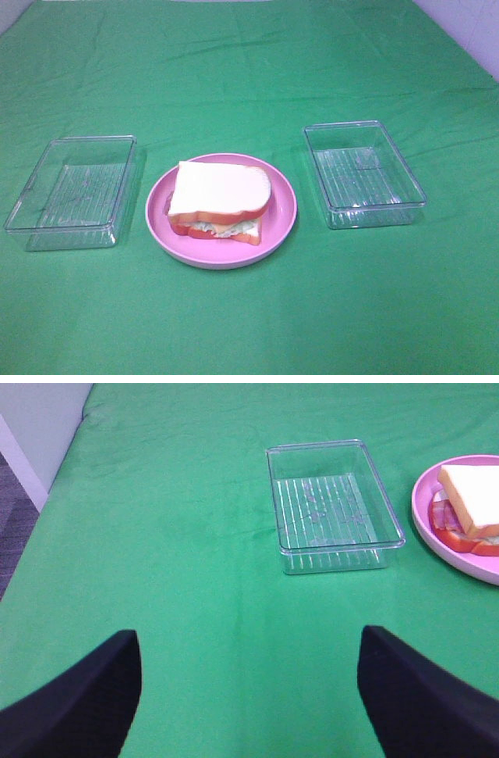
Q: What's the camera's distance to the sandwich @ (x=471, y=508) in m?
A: 0.422 m
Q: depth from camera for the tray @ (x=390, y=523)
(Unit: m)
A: 0.436 m
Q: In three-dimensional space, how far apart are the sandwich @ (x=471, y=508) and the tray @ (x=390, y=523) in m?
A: 0.086 m
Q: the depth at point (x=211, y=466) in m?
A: 0.585 m
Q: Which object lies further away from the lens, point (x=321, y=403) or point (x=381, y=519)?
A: Point (x=321, y=403)
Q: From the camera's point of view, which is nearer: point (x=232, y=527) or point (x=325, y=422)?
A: Point (x=232, y=527)
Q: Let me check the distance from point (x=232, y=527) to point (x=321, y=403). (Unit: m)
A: 0.335 m
